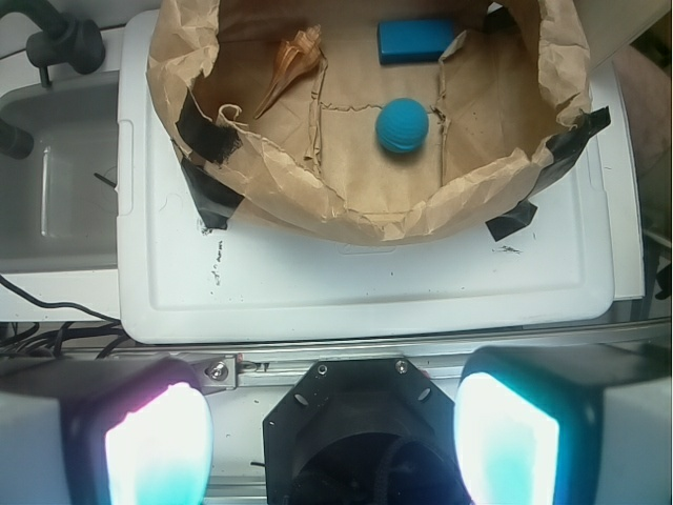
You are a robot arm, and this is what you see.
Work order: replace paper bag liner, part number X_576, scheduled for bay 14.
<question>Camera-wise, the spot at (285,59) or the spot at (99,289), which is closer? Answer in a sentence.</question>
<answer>Comparing the spot at (285,59) and the spot at (99,289), the smaller distance from the camera belongs to the spot at (285,59).</answer>
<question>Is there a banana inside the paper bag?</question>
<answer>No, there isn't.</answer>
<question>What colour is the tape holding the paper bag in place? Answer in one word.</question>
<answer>Black</answer>
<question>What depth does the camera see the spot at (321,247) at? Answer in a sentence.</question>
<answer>Relative to the camera, the spot at (321,247) sits at a depth of 28.4 cm.</answer>
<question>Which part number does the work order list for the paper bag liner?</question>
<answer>X_576</answer>
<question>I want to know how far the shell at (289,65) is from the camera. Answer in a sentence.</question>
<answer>The depth of the shell at (289,65) is 26.8 cm.</answer>
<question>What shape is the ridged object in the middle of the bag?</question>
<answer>Round, like a ball</answer>
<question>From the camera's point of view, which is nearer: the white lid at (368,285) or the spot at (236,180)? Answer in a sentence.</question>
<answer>Between the white lid at (368,285) and the spot at (236,180), the lens is nearest to the spot at (236,180).</answer>
